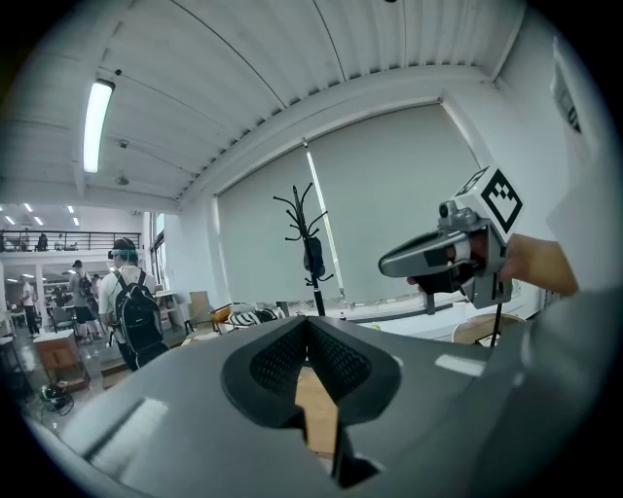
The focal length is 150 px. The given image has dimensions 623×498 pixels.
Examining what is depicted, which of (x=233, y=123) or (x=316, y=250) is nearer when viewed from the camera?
(x=316, y=250)

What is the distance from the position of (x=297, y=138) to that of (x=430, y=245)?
79.48 inches

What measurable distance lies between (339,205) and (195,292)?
292.9cm

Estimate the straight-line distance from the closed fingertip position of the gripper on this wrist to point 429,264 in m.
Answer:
0.123

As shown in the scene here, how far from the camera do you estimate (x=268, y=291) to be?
1883 mm

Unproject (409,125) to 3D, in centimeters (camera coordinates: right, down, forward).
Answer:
(111.7, -137.4, 119.0)

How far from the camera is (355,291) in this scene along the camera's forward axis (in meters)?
1.472

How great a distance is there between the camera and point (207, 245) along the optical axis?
83.27 inches

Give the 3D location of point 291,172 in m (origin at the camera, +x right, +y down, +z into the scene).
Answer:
(-0.236, -0.940, 1.727)

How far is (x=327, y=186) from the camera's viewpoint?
157.2 cm

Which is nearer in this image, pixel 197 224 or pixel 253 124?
pixel 253 124

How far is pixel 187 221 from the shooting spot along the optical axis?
2.438 metres

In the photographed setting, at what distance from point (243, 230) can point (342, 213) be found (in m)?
1.411

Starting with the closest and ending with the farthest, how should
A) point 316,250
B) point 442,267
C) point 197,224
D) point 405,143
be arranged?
point 442,267 → point 316,250 → point 405,143 → point 197,224

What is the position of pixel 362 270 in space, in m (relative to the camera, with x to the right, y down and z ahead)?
(0.534, 0.242, 1.448)

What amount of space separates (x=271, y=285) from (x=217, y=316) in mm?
784

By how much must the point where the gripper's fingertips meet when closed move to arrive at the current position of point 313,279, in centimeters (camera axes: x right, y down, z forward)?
(1.7, 17.6, 91.6)

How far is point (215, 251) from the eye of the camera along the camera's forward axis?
2.179 metres

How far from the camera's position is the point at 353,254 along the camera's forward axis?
1479mm

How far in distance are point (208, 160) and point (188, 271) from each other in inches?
83.27

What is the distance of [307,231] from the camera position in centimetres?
106.7

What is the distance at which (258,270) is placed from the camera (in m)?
1.936

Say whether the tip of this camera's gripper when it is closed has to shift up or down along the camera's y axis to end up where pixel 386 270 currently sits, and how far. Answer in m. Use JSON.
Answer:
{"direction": "up", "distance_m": 0.026}

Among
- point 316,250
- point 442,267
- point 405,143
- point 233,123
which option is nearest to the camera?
point 442,267

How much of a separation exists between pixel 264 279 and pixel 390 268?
1.929m

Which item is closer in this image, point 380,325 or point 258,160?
point 380,325

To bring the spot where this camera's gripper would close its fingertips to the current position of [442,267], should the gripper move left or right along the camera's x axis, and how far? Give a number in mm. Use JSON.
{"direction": "right", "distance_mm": 129}
